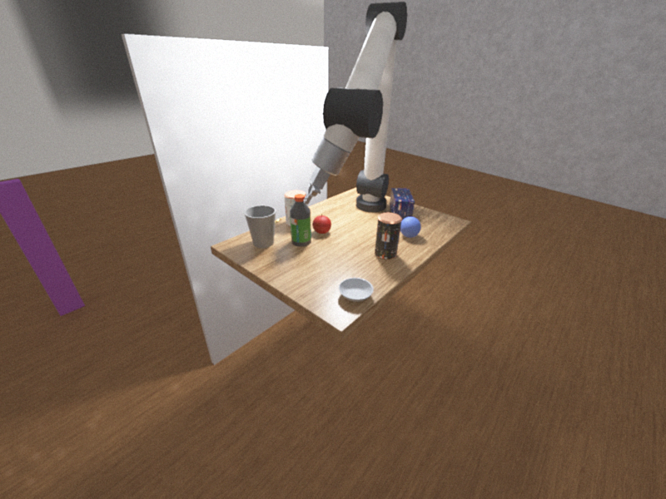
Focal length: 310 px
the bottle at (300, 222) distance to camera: 91.0 centimetres
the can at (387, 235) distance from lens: 85.4 centimetres
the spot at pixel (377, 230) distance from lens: 87.3 centimetres
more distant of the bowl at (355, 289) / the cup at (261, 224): The cup
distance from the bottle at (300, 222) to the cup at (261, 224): 11.2 centimetres
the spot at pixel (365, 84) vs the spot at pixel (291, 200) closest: The spot at pixel (365, 84)
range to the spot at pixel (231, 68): 100.1 centimetres
